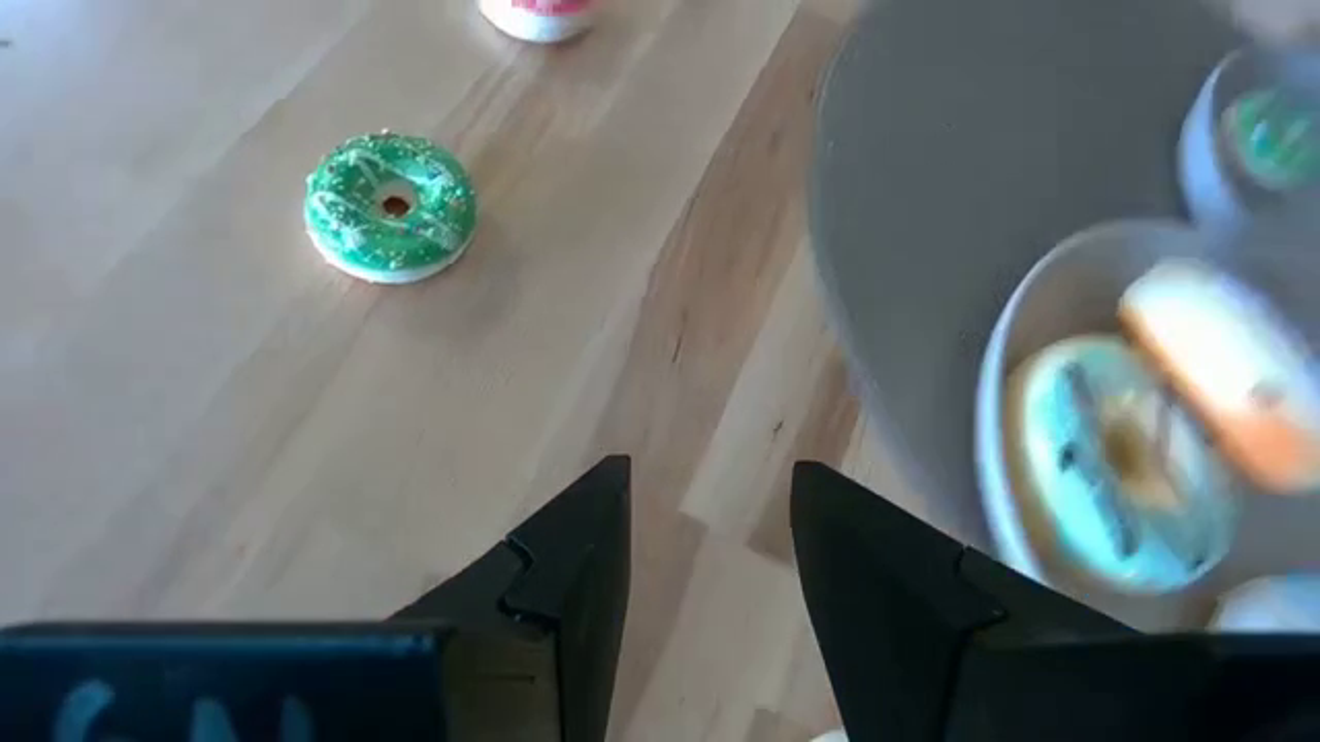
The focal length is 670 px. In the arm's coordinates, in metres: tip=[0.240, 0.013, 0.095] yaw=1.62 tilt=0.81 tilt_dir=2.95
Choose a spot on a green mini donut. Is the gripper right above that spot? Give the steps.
Green mini donut: at (392, 196)
Going straight down, the gripper lands at: (624, 578)
Error right in the image: about -0.077 m
Error up in the image: about 0.106 m
Image right, in the arm's axes = (cos(yaw), sin(yaw)) = (cos(1.62), sin(1.62)) = (-0.049, 0.999)
Image up, in the arm's axes = (-sin(yaw), cos(yaw)) = (-0.999, -0.049)
Move = error right * image right + error up * image up = -0.077 * (-0.049, 0.999) + 0.106 * (-0.999, -0.049) = (-0.102, -0.082) m
Target = tip + move = (0.240, 0.013) + (-0.102, -0.082) = (0.138, -0.069) m
Length of the move = sqrt((-0.102)^2 + (-0.082)^2) = 0.131 m
Lined up (within 0.02 m)? 0.131 >= 0.02, so no
